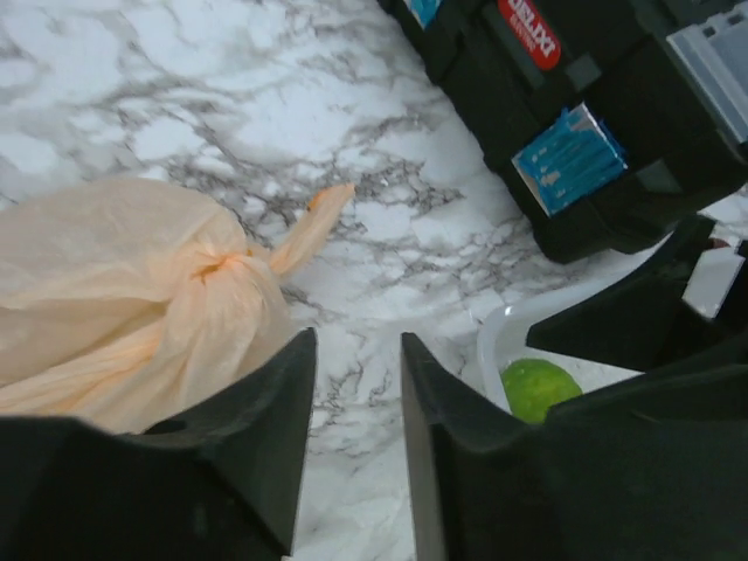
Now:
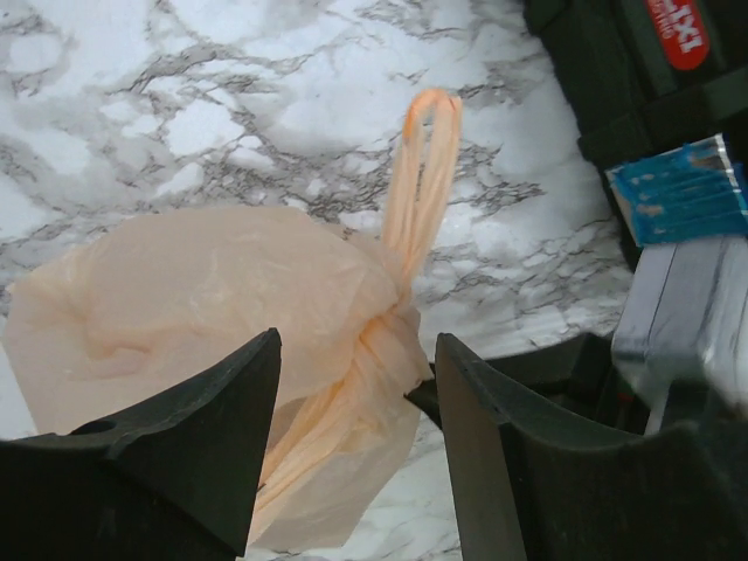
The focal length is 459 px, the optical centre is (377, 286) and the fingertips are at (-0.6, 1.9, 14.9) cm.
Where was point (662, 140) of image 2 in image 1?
[546, 119]
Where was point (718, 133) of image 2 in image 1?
[582, 102]
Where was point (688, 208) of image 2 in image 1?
[577, 164]
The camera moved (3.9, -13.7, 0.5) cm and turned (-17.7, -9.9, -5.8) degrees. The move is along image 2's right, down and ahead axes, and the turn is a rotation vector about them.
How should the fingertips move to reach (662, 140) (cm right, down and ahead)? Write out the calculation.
In image 1: (546, 119)
Lens distortion: small
With the camera's turn undone = (546, 119) rotated by (17.7, 9.9, 5.8) degrees = (718, -68)
Parallax in y = -68 − 140 = -208 px
Pixels from centre = -68 − 286 = -354 px
Depth = (focal length × move down − pixels from centre × move ahead) ÷ parallax = (459 × (-13.7) − (-354) × 0.5) ÷ (-208) = (-6288.3 − (-177)) ÷ (-208) = -6111.3 ÷ (-208) = 29.4 cm
Right of the camera ≈ 18.5 cm
Down from the camera ≈ -9.4 cm
From the fingertips = (right, down, depth) − fingertips = (18.5, -9.4, 29.4) − (-0.6, 1.9, 14.9) = (19.1, -11.3, 14.5) cm
Would the fingertips close on that exact spot? no
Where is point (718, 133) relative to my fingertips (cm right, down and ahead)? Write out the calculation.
In image 1: (582, 102)
Lens distortion: small
With the camera's turn undone = (582, 102) rotated by (17.7, 9.9, 5.8) degrees = (778, -94)
Parallax in y = -94 − 133 = -227 px
Pixels from centre = -94 − 286 = -380 px
Depth = (focal length × move down − pixels from centre × move ahead) ÷ parallax = (459 × (-13.7) − (-380) × 0.5) ÷ (-227) = (-6288.3 − (-190)) ÷ (-227) = -6098.3 ÷ (-227) = 26.9 cm
Right of the camera ≈ 20.3 cm
Down from the camera ≈ -9.1 cm
From the fingertips = (right, down, depth) − fingertips = (20.3, -9.1, 26.9) − (-0.6, 1.9, 14.9) = (20.9, -11.0, 12.0) cm
Would the fingertips close on that exact spot? no
